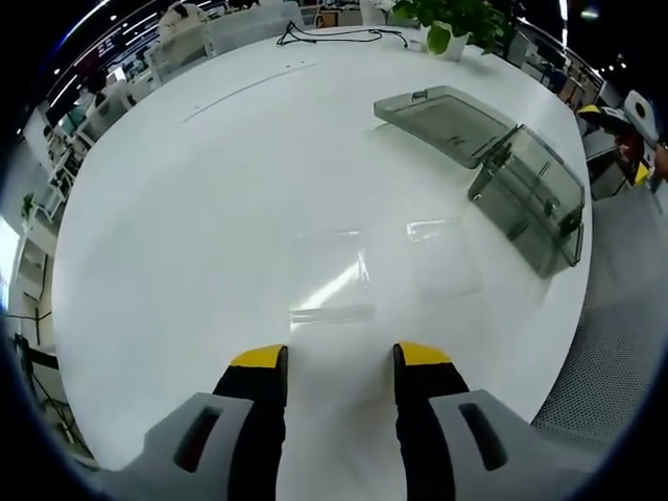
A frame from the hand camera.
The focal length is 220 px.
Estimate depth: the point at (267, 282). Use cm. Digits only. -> 13.9
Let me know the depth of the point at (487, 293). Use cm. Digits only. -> 13.2
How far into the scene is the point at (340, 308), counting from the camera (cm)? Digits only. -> 13.1
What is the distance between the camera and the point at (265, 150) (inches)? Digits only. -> 7.7
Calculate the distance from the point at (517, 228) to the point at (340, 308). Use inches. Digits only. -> 6.0
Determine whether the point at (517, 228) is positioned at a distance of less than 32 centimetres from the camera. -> Yep
